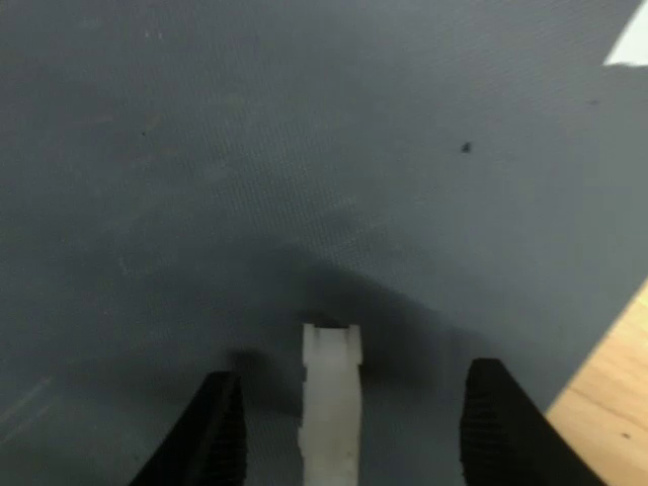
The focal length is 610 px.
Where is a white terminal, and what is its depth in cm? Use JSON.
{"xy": [329, 432], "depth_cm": 13.0}
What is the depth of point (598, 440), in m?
0.14
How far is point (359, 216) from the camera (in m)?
0.12
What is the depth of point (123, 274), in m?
0.13
